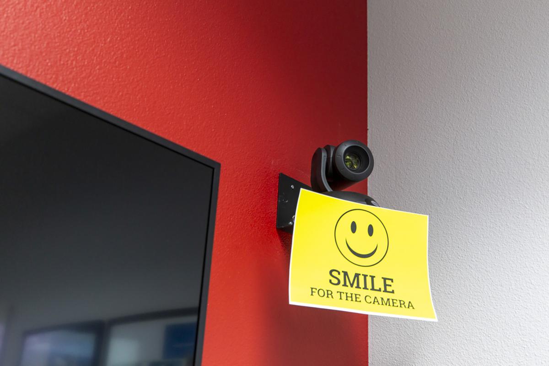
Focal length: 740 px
the security camera depth value ... 154 cm
the yellow sign depth value ... 142 cm
point <337, 293> distance from lens ... 137 cm
point <256, 271> or point <176, 171> nearer camera ... Point <176, 171>
depth at point <437, 142> ... 182 cm
